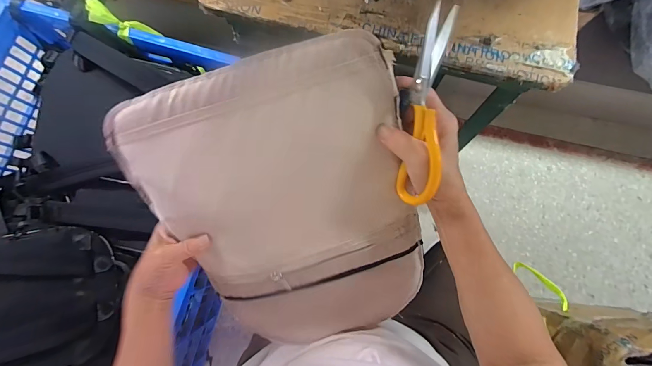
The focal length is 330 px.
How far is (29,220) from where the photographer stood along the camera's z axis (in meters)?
0.73

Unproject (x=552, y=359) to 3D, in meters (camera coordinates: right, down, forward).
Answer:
(0.216, 0.168, 0.309)

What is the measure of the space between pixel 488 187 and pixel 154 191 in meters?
1.12

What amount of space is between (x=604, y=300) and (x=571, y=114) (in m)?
0.73

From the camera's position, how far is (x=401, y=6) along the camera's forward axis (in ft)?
1.33

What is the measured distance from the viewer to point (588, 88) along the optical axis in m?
1.27

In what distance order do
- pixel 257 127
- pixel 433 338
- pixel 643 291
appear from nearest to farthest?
pixel 257 127, pixel 433 338, pixel 643 291

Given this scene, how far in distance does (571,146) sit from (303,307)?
1.21m

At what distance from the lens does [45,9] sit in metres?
0.83

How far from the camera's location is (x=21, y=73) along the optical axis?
87.2 centimetres

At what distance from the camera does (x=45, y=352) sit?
2.085ft

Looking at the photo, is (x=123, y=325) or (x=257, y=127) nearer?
(x=257, y=127)

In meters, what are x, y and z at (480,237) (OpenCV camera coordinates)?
(0.160, 0.056, 0.332)

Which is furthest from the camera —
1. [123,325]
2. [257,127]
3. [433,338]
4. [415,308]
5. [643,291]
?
[643,291]

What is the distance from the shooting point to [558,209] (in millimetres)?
1146

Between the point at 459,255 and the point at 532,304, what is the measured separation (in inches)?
3.33

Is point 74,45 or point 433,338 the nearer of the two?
point 433,338

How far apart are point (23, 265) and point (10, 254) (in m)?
0.03

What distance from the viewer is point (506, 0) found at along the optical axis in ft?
1.35

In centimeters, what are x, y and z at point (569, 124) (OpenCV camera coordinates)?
(103.0, -24.8, 134.0)

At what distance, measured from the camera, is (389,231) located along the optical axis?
1.269 feet

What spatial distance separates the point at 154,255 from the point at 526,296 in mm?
399

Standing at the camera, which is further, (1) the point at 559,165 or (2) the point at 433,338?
(1) the point at 559,165
